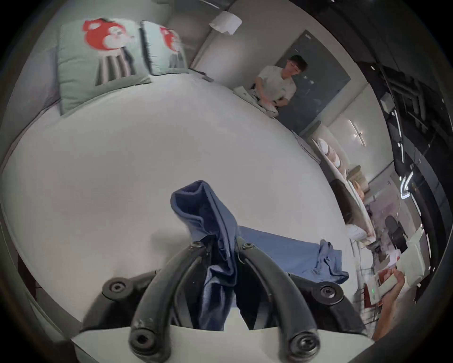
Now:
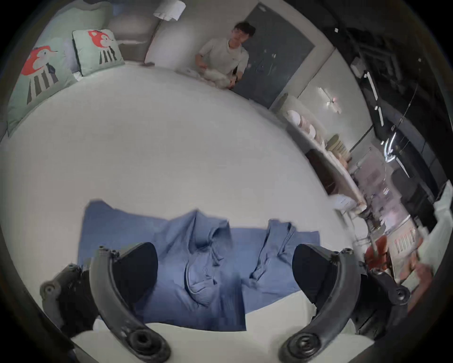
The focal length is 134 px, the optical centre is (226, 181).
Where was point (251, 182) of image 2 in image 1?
[308, 214]
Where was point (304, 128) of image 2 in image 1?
[330, 157]
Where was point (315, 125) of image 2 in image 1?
[340, 155]
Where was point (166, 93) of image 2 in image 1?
[244, 125]
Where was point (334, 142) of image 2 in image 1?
[355, 172]
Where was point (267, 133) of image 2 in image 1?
[310, 170]
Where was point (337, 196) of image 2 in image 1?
[351, 226]
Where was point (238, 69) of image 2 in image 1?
[284, 97]
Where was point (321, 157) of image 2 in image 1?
[343, 188]
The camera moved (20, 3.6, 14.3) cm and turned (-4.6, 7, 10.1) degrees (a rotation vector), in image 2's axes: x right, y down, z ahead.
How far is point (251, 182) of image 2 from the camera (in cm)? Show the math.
In image 1: (308, 214)
Lens distortion: too large to triangulate
Depth ≈ 32.3 cm
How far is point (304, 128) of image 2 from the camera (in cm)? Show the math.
In image 1: (330, 157)
Lens distortion: too large to triangulate
Depth ≈ 237.6 cm
